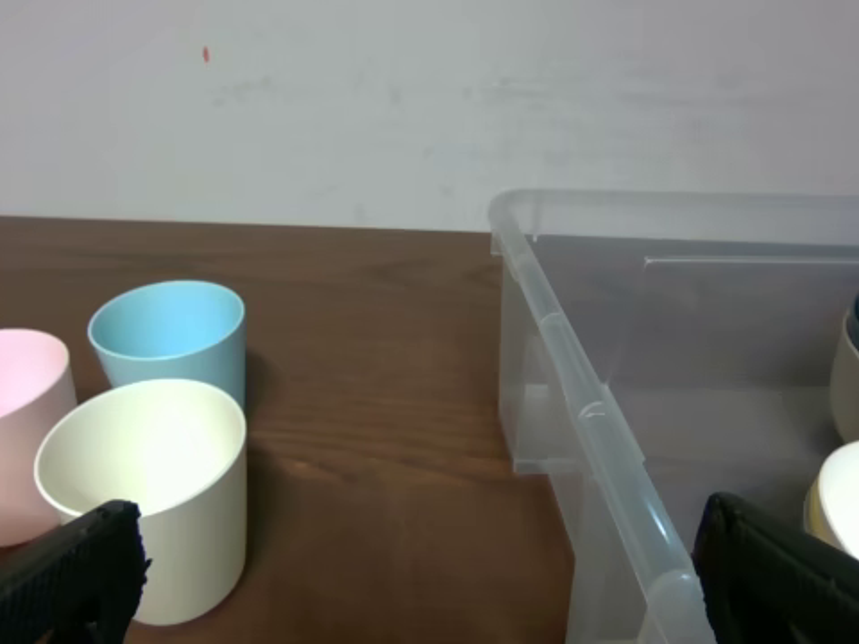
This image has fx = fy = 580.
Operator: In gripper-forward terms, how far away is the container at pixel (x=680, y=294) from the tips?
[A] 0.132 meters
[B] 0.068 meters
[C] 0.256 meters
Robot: C
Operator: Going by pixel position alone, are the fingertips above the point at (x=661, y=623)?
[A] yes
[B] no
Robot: A
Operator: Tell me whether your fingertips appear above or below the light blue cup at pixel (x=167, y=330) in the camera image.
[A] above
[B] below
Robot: B
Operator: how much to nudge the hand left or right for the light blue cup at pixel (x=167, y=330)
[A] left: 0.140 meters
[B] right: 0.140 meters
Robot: A
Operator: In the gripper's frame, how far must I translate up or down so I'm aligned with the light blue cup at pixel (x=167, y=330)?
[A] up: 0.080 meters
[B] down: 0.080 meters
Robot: B
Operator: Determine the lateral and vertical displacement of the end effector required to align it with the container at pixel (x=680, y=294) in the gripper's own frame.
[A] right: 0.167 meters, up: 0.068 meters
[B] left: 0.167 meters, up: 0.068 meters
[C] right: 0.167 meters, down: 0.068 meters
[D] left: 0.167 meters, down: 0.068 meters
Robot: C
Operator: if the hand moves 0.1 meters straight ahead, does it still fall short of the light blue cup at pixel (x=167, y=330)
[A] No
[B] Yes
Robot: B
